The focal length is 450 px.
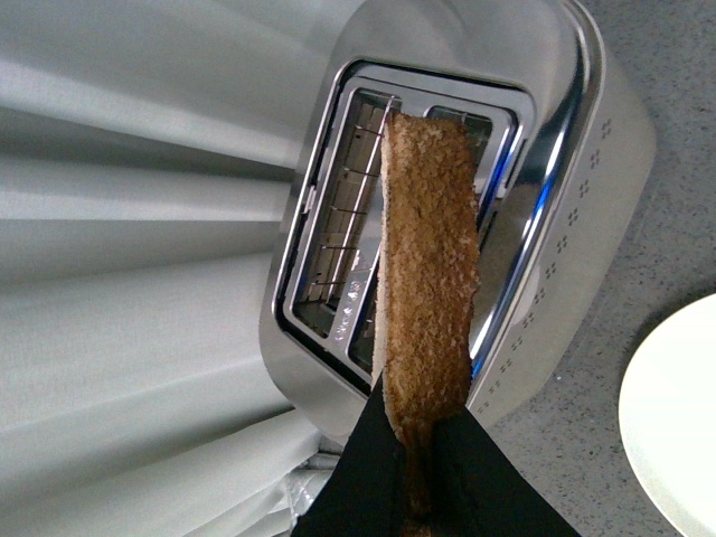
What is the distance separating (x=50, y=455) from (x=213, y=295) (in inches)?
6.61

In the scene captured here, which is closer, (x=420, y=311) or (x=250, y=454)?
(x=420, y=311)

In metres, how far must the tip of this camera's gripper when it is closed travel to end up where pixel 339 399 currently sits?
0.161

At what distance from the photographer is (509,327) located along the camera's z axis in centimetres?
19.9

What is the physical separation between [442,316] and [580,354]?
1.012ft

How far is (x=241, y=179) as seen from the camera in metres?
0.327

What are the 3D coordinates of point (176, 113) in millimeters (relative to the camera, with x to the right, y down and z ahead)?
(-110, -97, 266)

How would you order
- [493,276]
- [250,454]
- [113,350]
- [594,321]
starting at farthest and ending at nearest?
[250,454]
[594,321]
[113,350]
[493,276]

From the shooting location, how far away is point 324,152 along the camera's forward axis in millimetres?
256

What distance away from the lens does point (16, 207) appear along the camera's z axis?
0.229 meters

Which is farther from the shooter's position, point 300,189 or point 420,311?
point 300,189

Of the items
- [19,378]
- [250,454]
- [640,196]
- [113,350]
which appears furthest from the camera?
[250,454]

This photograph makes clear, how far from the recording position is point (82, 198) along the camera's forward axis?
0.247 m

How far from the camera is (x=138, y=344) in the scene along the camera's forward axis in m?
0.292

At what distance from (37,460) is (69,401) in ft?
0.246

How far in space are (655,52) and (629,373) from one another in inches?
8.63

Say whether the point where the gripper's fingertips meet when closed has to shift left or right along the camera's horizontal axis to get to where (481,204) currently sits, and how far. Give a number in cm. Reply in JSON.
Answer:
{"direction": "right", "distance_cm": 4.6}

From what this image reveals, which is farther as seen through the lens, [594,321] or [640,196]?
[594,321]

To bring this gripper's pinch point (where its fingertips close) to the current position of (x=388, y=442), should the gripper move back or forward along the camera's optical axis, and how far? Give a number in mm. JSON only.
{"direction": "back", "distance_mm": 28}

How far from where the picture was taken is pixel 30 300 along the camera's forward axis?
0.834ft

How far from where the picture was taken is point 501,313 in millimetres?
194

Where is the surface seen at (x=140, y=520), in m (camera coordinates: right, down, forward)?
(-0.178, 0.201, 0.360)

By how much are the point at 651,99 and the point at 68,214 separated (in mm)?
377

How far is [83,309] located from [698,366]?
15.37 inches

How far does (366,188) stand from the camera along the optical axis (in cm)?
25.2

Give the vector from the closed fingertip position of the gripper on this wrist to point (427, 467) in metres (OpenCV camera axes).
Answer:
(0.004, 0.010, -0.025)

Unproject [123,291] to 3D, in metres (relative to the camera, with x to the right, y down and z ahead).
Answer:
(-0.152, 0.011, 0.288)
